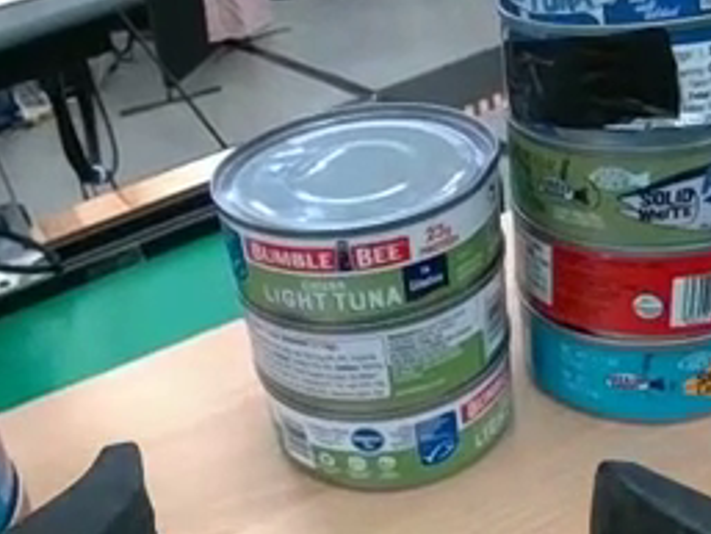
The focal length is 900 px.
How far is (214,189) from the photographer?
0.266 meters

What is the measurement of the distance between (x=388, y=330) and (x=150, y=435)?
12.1 cm

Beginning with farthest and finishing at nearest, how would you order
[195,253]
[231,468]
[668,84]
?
[195,253] → [231,468] → [668,84]

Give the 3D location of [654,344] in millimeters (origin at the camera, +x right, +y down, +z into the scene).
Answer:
(89, 24, 273)

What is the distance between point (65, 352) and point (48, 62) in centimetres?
54.5

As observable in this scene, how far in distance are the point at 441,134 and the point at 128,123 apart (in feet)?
11.439

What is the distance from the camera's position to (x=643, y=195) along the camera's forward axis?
25.0 centimetres

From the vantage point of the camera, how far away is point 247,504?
0.287 meters

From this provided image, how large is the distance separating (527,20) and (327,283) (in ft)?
0.287

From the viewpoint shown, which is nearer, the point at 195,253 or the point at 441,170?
the point at 441,170

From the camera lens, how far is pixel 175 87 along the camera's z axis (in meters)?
3.605

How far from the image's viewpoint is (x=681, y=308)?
266 millimetres

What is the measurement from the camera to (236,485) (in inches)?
11.62

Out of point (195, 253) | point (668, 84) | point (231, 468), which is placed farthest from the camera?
point (195, 253)

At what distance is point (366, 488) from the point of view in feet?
0.924

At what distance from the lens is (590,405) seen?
0.295 meters

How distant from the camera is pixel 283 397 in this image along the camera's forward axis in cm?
27.7

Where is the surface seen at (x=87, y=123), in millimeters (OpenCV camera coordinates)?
(-473, -251, 1569)

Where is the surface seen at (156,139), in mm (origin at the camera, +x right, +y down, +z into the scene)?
(-759, -477, 3396)

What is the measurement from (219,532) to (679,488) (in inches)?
8.08

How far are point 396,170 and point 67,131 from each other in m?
1.317

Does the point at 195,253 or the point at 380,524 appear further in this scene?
the point at 195,253

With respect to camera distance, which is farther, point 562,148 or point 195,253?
point 195,253
